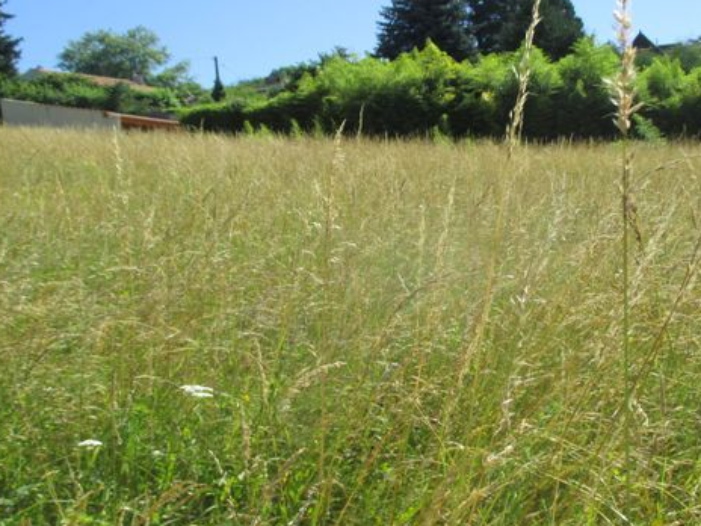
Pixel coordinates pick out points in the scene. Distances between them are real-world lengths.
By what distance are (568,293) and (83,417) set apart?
3.97 feet

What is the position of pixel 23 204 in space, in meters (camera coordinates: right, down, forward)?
(-1.84, -0.33, 4.03)

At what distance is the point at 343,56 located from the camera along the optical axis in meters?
19.2

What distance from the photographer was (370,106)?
47.2 feet

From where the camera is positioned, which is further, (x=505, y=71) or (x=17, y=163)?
(x=505, y=71)

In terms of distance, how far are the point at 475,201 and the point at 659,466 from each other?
6.34ft

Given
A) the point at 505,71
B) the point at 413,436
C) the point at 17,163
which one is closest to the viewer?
the point at 413,436

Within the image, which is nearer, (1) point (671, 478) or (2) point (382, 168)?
(1) point (671, 478)

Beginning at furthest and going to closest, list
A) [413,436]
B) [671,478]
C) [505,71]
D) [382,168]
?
[505,71], [382,168], [413,436], [671,478]

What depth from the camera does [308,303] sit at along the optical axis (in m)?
2.16

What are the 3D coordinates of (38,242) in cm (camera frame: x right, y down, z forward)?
(-127, -8, 291)

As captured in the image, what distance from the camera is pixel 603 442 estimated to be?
1.27 m

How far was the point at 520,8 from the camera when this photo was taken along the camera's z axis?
26.1 metres

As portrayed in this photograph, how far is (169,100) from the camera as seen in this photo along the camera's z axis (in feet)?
126

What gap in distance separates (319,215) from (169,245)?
98 centimetres

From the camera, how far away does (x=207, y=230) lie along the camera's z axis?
274cm

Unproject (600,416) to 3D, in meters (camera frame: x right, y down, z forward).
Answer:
(0.46, 0.28, 1.26)

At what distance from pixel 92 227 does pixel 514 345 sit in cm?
233

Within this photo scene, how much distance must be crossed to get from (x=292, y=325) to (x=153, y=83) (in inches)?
3144

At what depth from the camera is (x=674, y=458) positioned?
56.1 inches

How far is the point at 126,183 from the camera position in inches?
165

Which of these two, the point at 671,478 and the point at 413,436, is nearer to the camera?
the point at 671,478

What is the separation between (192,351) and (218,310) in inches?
9.6
